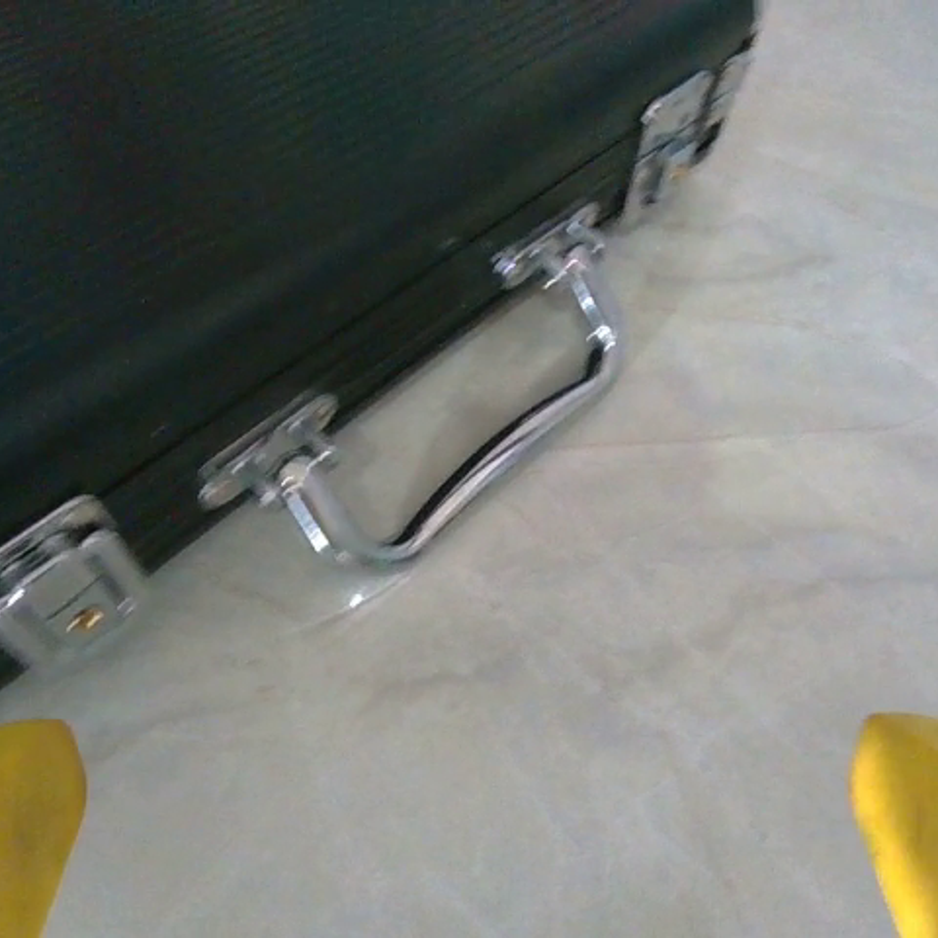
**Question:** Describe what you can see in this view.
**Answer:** A black case with a shiny metal handle and metal latches lies at an angle on a pale, marbled surface. Two yellow gripper fingers show at the lower corners, and nothing is held between them.

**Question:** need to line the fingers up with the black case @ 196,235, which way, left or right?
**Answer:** Left

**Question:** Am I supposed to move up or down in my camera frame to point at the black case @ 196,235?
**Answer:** Up

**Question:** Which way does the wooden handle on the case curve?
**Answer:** The handle isn't wooden; it's shiny silver metal, and it bows outward from the side of the case toward the lower right.

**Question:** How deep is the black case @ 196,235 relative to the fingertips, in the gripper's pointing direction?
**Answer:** 8.3 cm

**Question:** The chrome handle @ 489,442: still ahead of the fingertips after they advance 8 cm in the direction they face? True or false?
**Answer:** True

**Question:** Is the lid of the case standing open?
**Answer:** No, the lid is shut.

